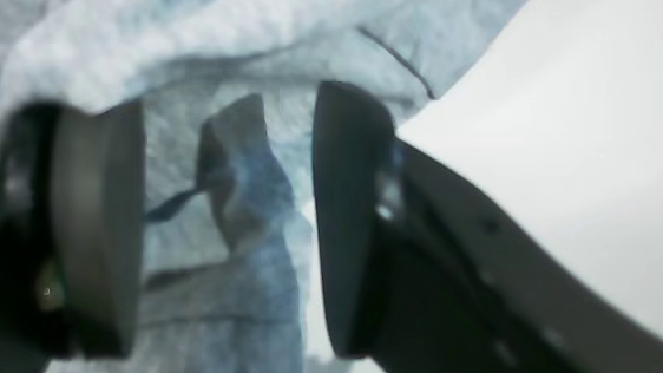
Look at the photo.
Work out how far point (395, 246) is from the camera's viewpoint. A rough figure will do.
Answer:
9 cm
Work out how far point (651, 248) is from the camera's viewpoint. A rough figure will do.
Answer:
23 cm
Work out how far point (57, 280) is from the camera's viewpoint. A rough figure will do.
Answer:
8 cm
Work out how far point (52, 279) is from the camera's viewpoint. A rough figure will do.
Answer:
8 cm
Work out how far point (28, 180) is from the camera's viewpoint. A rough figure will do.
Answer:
8 cm
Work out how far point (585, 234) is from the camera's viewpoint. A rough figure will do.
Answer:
21 cm
